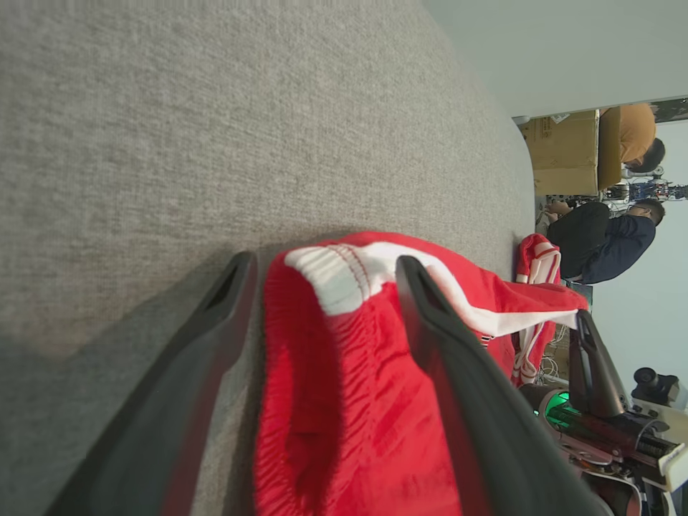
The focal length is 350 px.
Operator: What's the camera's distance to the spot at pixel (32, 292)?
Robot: Approx. 0.064 metres
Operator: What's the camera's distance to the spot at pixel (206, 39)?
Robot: Approx. 0.091 metres
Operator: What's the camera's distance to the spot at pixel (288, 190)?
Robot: Approx. 0.120 metres
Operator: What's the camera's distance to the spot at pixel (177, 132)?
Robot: Approx. 0.086 metres
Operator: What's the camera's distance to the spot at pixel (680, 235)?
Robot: Approx. 2.320 metres
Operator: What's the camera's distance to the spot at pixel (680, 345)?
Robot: Approx. 2.350 metres
